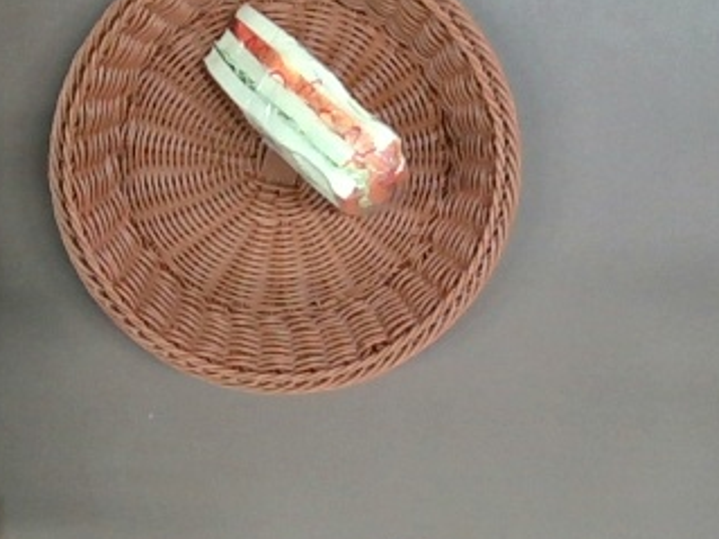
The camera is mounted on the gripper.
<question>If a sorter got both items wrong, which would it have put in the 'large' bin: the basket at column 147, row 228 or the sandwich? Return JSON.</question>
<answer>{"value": "the sandwich"}</answer>
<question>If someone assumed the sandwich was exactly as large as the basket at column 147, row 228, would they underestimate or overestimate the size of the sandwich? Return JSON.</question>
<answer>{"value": "overestimate"}</answer>
